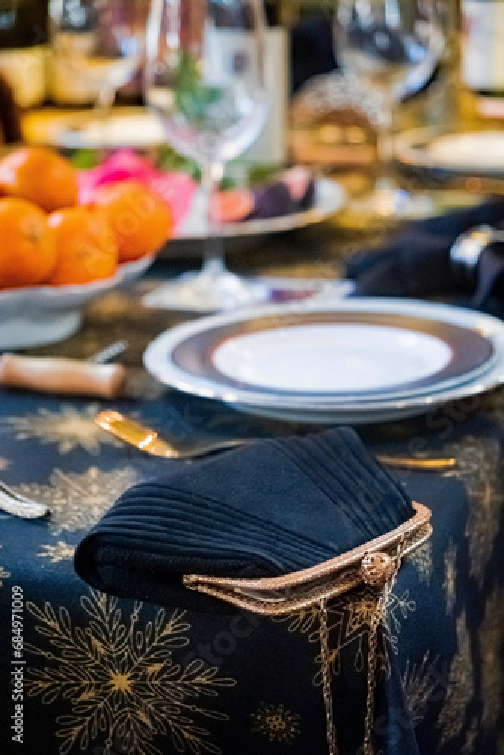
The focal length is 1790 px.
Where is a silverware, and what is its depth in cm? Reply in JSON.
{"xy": [204, 447], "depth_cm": 105.4}
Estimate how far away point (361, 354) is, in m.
1.18
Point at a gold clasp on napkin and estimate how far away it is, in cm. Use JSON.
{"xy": [319, 576], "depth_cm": 86.7}
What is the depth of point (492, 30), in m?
1.96
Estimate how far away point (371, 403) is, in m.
1.04
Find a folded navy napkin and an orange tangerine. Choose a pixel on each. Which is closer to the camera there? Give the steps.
Folded navy napkin: pixel (242, 518), depth ≈ 90.5 cm
Orange tangerine: pixel (135, 218), depth ≈ 132.8 cm
Comparison: 90.5 < 132.8
Closer to the camera: folded navy napkin
